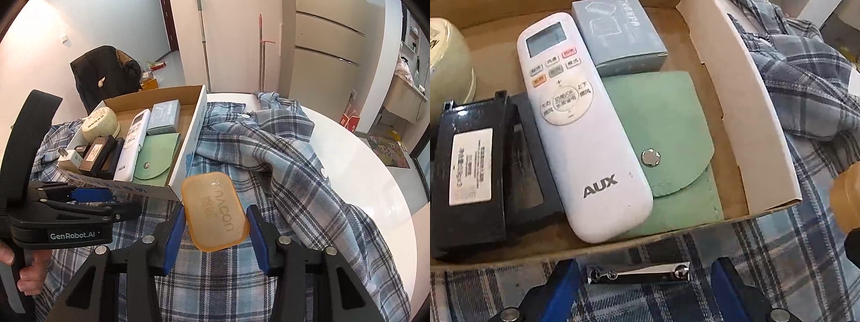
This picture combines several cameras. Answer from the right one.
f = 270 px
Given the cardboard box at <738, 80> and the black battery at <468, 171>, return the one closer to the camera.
the black battery
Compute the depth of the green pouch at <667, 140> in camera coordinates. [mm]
145 mm
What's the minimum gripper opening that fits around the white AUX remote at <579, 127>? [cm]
3.9 cm
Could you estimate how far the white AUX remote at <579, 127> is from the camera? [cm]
12.4 cm
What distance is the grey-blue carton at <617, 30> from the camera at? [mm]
144 mm
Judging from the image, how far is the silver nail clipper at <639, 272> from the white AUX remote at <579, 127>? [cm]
7.5 cm
